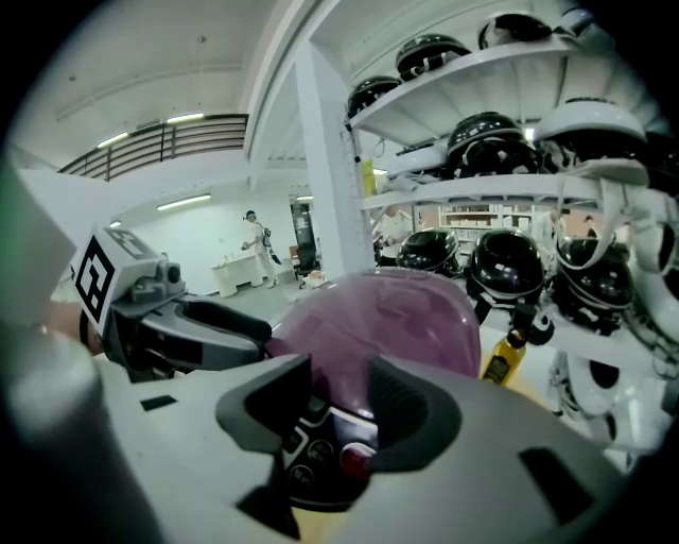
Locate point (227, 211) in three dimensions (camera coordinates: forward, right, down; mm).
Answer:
(3243, -2700, -1497)

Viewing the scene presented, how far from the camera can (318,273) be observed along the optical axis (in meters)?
2.05

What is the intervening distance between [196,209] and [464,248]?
705.4cm

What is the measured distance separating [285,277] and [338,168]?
391.3 centimetres

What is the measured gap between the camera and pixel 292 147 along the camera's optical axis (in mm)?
2279

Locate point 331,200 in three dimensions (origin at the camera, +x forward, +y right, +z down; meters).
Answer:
(0.758, -0.043, -0.370)

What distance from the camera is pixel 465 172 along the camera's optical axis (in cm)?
37.3

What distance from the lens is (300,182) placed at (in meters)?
4.05

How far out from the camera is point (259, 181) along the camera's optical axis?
3488 millimetres

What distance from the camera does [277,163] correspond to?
8.478ft

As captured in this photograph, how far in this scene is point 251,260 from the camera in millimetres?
3533

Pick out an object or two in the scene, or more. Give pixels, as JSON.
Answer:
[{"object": "panel", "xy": [317, 456]}]

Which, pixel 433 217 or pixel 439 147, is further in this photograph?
pixel 433 217

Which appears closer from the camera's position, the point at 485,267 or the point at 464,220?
the point at 485,267

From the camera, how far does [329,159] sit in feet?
2.26

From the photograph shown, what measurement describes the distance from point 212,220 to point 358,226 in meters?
3.96

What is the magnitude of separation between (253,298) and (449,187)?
3526 millimetres

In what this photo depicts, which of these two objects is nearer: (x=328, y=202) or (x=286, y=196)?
(x=328, y=202)
